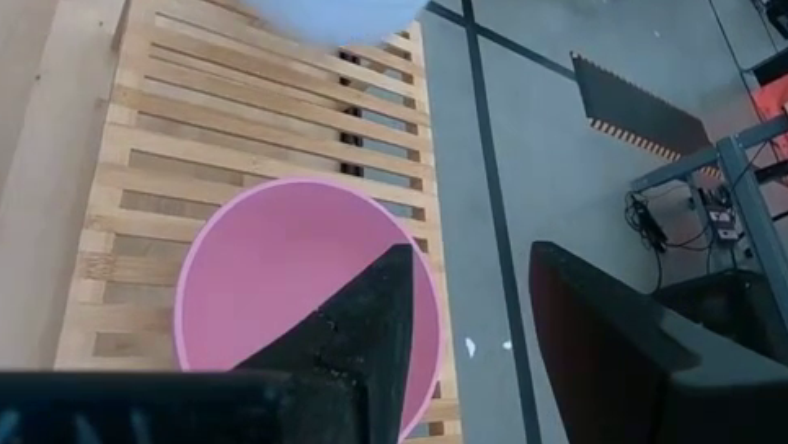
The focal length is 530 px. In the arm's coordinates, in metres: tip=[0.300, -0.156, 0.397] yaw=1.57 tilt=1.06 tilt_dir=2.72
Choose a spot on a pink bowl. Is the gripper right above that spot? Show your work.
Pink bowl: at (302, 283)
Going straight down, the gripper lands at: (110, 432)
Offset right in the image ≈ 0.050 m
Offset up in the image ≈ 0.067 m
Image right, in the arm's axes = (cos(yaw), sin(yaw)) = (cos(1.57), sin(1.57)) = (0.001, 1.000)
Image up, in the arm's axes = (-sin(yaw), cos(yaw)) = (-1.000, 0.001)
Move = offset right · image right + offset up · image up = 0.050 · (0.001, 1.000) + 0.067 · (-1.000, 0.001) = (-0.067, 0.050) m
Goal = tip + move = (0.300, -0.156) + (-0.067, 0.050) = (0.233, -0.106) m
Distance to move = √((-0.067)² + 0.050²) = 0.084 m
Lined up (within 0.02 m)? 0.084 ≥ 0.02, so no
